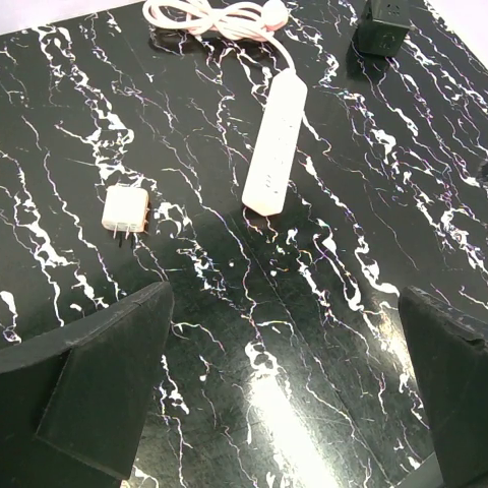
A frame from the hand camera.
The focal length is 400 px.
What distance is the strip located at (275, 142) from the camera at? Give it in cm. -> Around 48.7 centimetres.
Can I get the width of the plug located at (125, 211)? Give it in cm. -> Maybe 4.5 centimetres.
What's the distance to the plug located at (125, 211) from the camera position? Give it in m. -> Approximately 0.423 metres.
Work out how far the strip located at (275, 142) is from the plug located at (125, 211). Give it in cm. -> Close to 19.3 centimetres.
